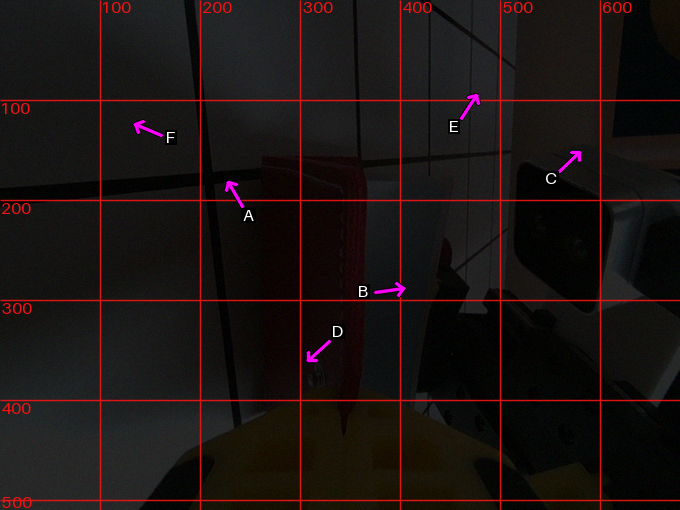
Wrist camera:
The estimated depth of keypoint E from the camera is 387 mm.
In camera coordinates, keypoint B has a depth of 128 mm.
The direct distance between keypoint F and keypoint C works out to 132 mm.
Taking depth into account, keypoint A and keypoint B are 70 mm apart.
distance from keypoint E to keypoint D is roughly 356 mm
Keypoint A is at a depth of 145 mm.
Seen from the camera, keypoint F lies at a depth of 115 mm.
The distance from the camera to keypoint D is 110 mm.
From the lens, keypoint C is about 130 mm away.
